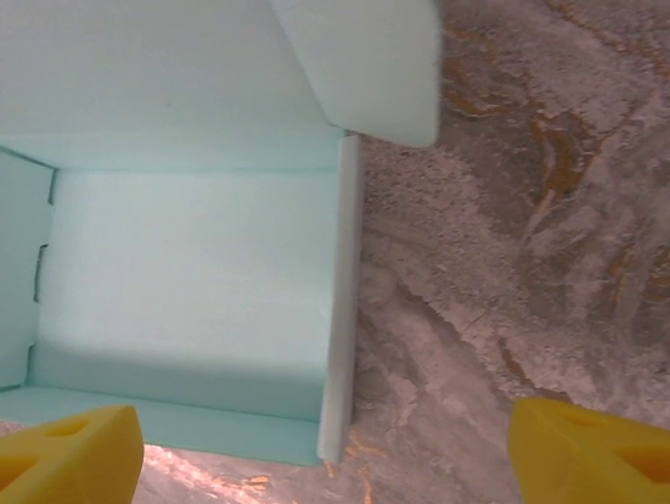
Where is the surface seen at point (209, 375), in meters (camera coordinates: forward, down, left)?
(0.192, 0.050, 0.051)

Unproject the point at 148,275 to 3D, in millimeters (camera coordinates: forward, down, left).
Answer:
(202, 10, 80)

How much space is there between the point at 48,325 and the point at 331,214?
139 millimetres

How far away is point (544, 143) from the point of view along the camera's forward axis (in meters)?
0.176

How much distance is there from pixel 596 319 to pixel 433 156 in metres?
0.082

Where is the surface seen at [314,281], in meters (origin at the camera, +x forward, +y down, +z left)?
(0.187, 0.012, 0.008)

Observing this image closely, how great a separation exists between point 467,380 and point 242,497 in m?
0.099

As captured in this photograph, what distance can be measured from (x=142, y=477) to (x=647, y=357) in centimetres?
19.7

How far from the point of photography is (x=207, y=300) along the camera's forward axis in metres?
0.195

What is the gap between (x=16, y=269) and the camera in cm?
19.9

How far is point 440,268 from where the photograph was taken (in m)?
0.180

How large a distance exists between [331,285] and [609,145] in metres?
0.113

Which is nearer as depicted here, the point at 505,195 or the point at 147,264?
the point at 505,195

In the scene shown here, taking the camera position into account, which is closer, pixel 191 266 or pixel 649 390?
pixel 649 390

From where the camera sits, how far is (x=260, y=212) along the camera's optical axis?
195mm

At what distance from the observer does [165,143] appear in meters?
0.169

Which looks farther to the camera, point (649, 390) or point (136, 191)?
point (136, 191)

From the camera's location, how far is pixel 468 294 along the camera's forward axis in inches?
6.96

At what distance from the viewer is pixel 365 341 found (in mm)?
183

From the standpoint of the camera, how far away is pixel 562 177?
17.4 cm

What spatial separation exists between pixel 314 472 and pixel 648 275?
0.457 ft
